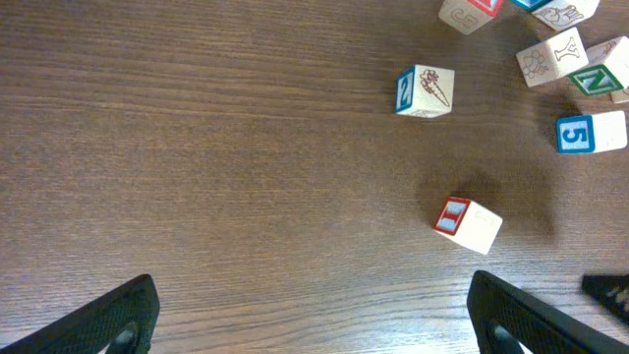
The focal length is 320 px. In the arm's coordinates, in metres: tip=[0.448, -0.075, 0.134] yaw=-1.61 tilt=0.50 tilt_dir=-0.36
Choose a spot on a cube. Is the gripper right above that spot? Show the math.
Cube: pixel (468, 224)
Going straight down, the gripper lands at: (280, 225)
Gap right in the image ≈ 0.133 m
Gap up in the image ≈ 0.003 m
Image right, in the arm's axes = (cos(yaw), sin(yaw)) = (cos(-1.61), sin(-1.61)) = (-0.039, -0.999)
Image up, in the arm's axes = (-sin(yaw), cos(yaw)) = (0.999, -0.039)
Move = gap right × image right + gap up × image up = 0.133 × (-0.039, -0.999) + 0.003 × (0.999, -0.039) = (-0.002, -0.133) m
New position = tip + move = (0.448, -0.075) + (-0.002, -0.133) = (0.446, -0.208) m
Distance to move = √((-0.002)² + (-0.133)²) = 0.133 m
Lined up (within 0.02 m)? 0.133 ≥ 0.02, so no
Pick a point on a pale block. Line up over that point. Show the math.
Pale block: pixel (555, 57)
Going straight down, the gripper lands at: (280, 225)
Gap right in the image ≈ 0.204 m
Gap up in the image ≈ 0.129 m
Image right, in the arm's axes = (cos(yaw), sin(yaw)) = (cos(-1.61), sin(-1.61)) = (-0.039, -0.999)
Image up, in the arm's axes = (-sin(yaw), cos(yaw)) = (0.999, -0.039)
Move = gap right × image right + gap up × image up = 0.204 × (-0.039, -0.999) + 0.129 × (0.999, -0.039) = (0.121, -0.209) m
New position = tip + move = (0.448, -0.075) + (0.121, -0.209) = (0.569, -0.284) m
Distance to move = √(0.121² + (-0.209)²) = 0.241 m
Lined up before the move (within 0.02 m)? 0.241 ≥ 0.02, so no
